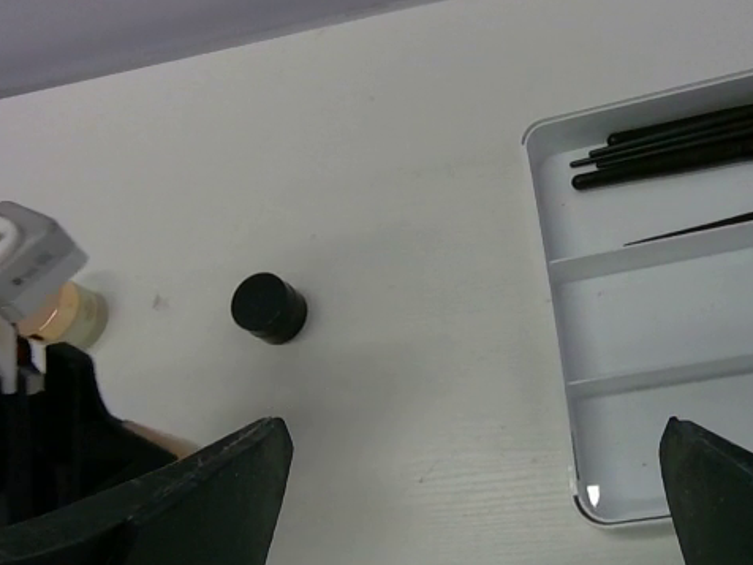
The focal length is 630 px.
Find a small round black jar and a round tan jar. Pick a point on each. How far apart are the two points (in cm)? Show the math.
Small round black jar: pixel (268, 307), depth: about 43.6 cm
Round tan jar: pixel (75, 318), depth: about 48.2 cm
Difference across the image: about 16.7 cm
Depth difference = 48.2 - 43.6 = 4.6 cm
Total distance = sqrt(difference across the image^2 + depth difference^2) = sqrt(16.7^2 + 4.6^2) = 17.3 cm
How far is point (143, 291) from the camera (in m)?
0.510
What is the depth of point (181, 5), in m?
0.577
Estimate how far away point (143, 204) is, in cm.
54.3
